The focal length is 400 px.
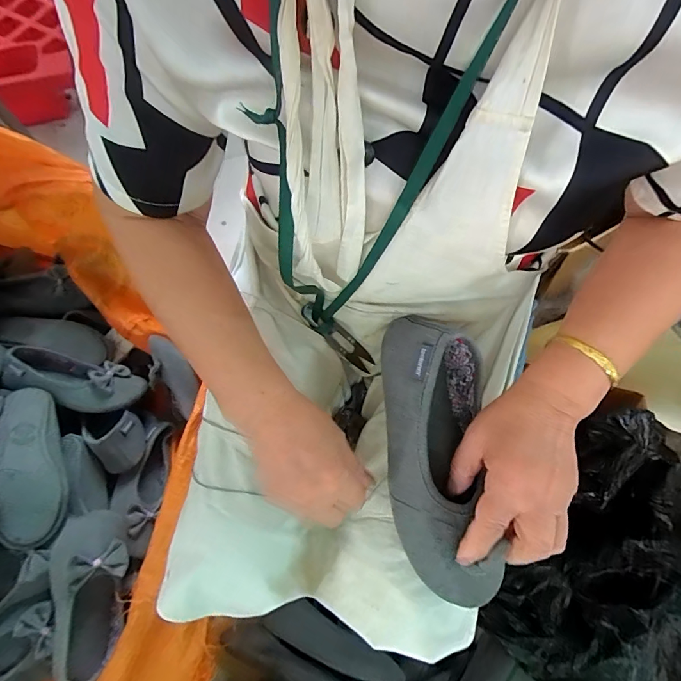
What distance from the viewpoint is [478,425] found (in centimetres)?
33.0

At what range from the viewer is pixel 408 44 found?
0.178 meters

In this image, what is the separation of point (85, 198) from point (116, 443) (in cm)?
47.3

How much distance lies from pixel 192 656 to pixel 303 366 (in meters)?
0.467

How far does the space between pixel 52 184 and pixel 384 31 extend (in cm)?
73.7

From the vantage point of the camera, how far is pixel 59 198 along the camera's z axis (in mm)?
724

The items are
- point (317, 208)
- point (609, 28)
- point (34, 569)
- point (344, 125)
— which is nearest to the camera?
point (609, 28)

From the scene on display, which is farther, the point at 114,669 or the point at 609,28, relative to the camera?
the point at 114,669

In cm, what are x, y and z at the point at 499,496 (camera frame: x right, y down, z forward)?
(11.5, 11.3, 28.6)

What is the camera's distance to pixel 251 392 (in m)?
0.312

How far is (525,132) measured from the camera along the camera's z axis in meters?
0.189

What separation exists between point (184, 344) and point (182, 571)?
213 millimetres

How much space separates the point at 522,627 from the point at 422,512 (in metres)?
0.369

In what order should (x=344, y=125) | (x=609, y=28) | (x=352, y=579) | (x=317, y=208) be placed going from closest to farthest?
(x=609, y=28), (x=344, y=125), (x=317, y=208), (x=352, y=579)

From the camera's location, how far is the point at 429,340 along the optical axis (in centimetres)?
33.6

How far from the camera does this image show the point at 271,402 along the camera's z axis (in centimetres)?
31.1

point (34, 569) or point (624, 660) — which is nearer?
point (624, 660)

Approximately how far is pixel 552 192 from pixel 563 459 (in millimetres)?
196

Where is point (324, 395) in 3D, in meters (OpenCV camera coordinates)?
(-0.018, 0.059, 0.431)

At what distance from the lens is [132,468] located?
0.684 m

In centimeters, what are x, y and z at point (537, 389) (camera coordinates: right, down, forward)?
(15.5, 3.9, 31.2)

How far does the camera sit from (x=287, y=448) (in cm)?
30.9

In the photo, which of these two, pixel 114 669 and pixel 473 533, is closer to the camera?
pixel 473 533
